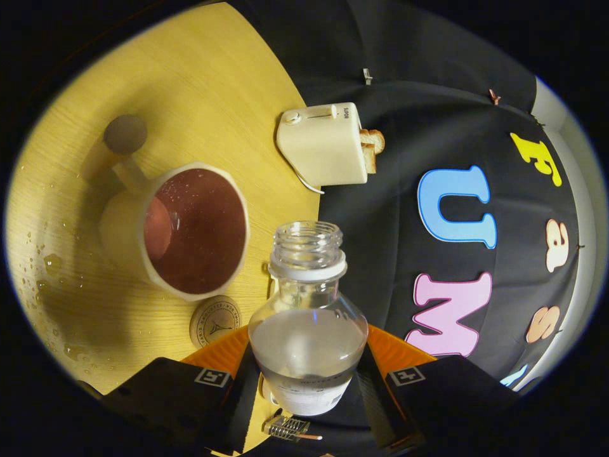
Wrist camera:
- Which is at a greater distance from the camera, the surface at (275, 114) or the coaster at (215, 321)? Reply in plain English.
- Between the surface at (275, 114) and the coaster at (215, 321), the greater distance from the camera belongs to the surface at (275, 114).
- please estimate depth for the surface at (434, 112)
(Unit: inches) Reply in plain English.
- The z-distance from the camera to the surface at (434, 112) is 25.0 inches.
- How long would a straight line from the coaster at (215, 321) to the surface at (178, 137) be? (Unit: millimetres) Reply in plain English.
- The coaster at (215, 321) and the surface at (178, 137) sit about 254 millimetres from each other.
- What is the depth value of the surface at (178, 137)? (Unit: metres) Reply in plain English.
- The estimated depth of the surface at (178, 137) from the camera is 0.186 metres.
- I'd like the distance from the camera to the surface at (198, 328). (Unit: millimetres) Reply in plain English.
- The camera sees the surface at (198, 328) at a depth of 185 millimetres.
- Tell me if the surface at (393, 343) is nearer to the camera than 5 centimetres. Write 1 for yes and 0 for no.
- 0
